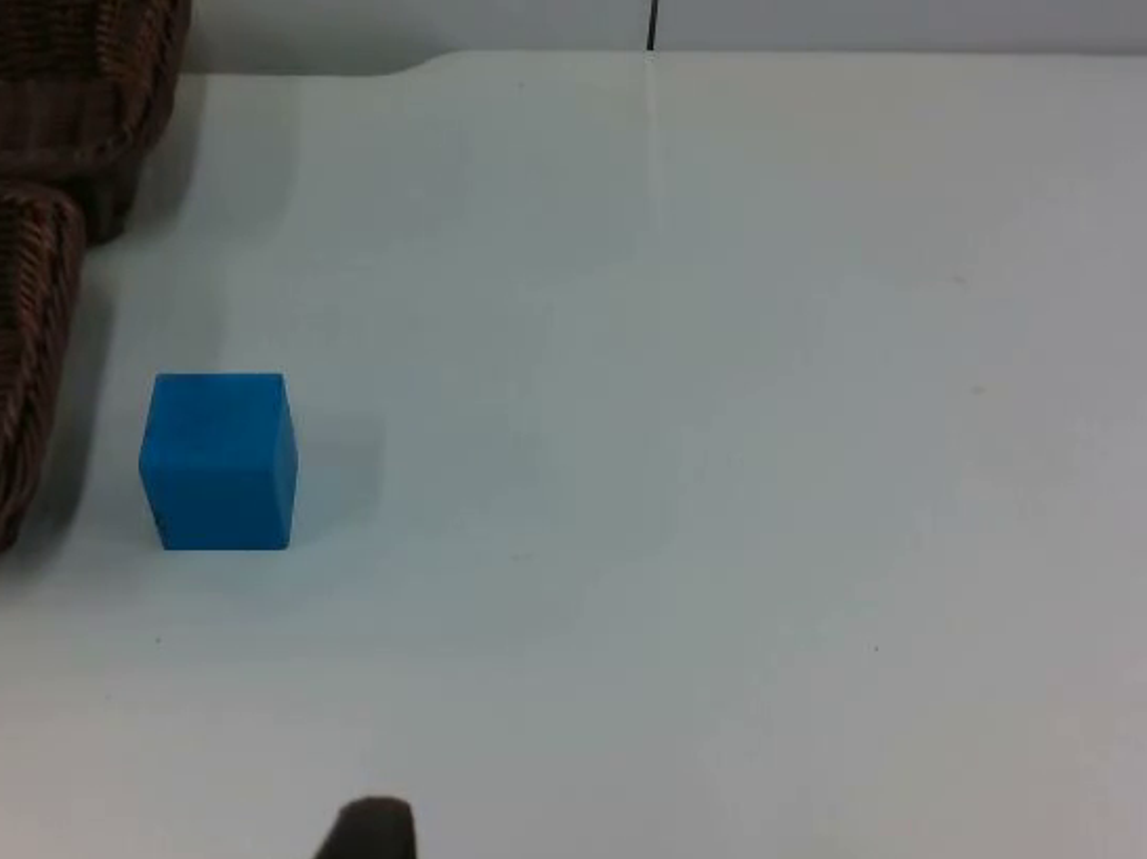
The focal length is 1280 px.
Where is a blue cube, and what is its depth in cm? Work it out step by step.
Pixel: (219, 448)
Opposite edges: (219, 374), (219, 549)
Size in pixels = 549 - 374 = 175 px
True size ≈ 6.7 cm
Depth = focal length × true size / size in pixels = 1280 × 6.7 / 175 = 49.0 cm
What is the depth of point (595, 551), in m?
0.50
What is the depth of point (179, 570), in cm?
49.5
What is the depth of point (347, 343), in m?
0.58
